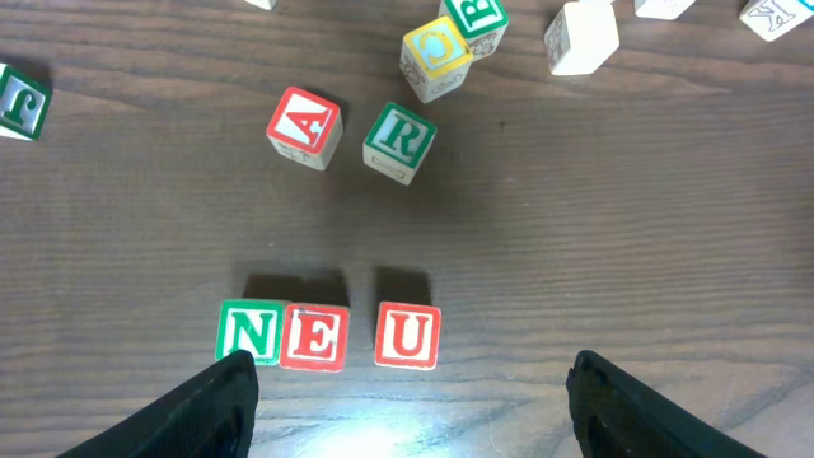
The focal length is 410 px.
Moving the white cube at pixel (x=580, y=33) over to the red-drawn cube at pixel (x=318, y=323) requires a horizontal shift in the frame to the left.
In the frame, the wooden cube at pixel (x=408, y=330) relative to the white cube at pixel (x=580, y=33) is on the left.
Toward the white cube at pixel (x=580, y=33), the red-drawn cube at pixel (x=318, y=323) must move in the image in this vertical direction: up.
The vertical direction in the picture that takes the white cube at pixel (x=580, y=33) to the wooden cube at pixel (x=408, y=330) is down.
